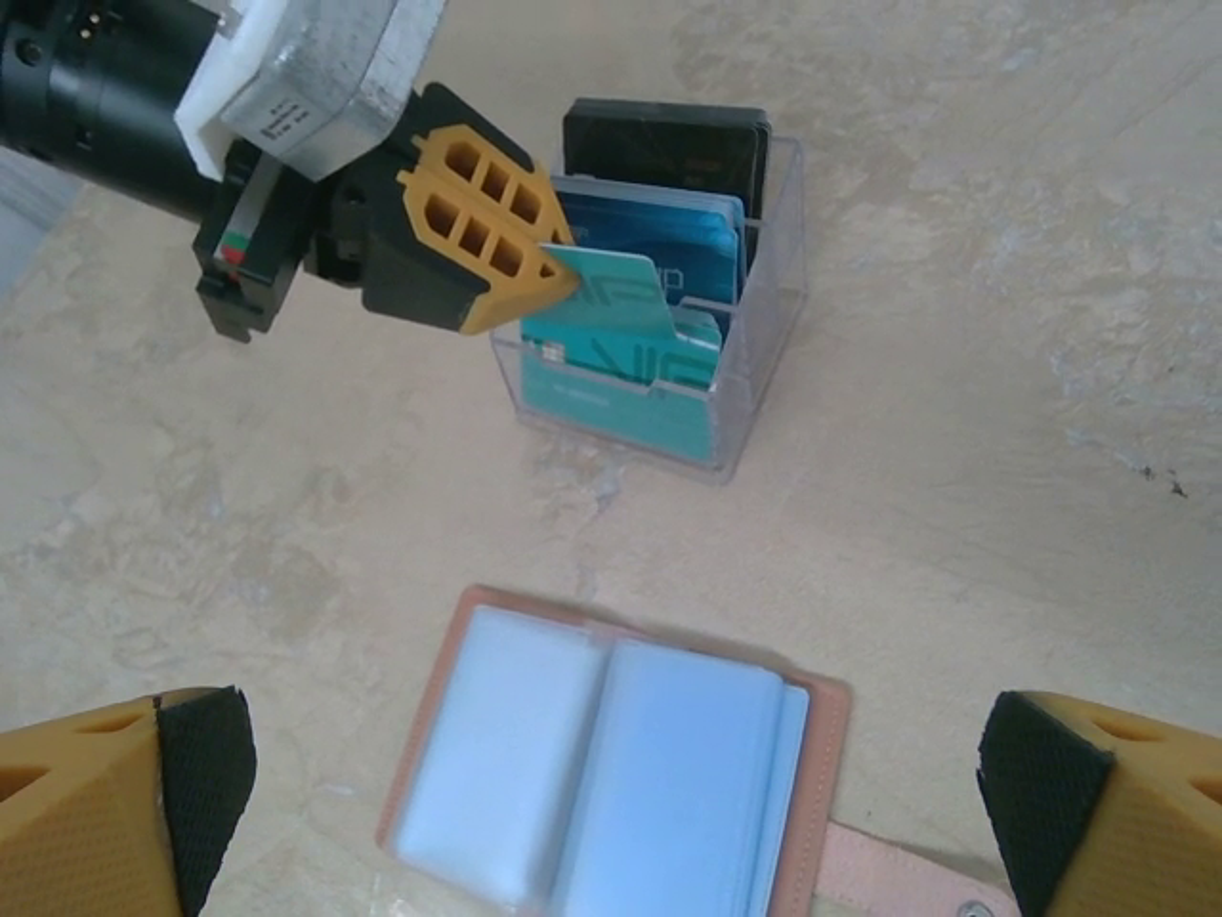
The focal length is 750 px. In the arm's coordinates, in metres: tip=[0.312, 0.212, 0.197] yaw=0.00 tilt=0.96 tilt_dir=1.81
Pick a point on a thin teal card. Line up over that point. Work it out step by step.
Thin teal card: pixel (615, 287)
Going straight down, the gripper lands at: (794, 783)
Offset right in the image ≈ -0.032 m
Offset up in the image ≈ 0.146 m
Image right, in the arm's axes = (cos(yaw), sin(yaw)) = (cos(0.00), sin(0.00)) = (1.000, 0.000)
Image up, in the arm's axes = (-sin(yaw), cos(yaw)) = (0.000, 1.000)
Move = offset right × image right + offset up × image up = -0.032 × (1.000, 0.000) + 0.146 × (0.000, 1.000) = (-0.032, 0.146) m
Target = tip + move = (0.312, 0.212) + (-0.032, 0.146) = (0.280, 0.358) m
Length of the move = √((-0.032)² + 0.146²) = 0.149 m
Lined up before the move (within 0.02 m)? 0.149 ≥ 0.02, so no
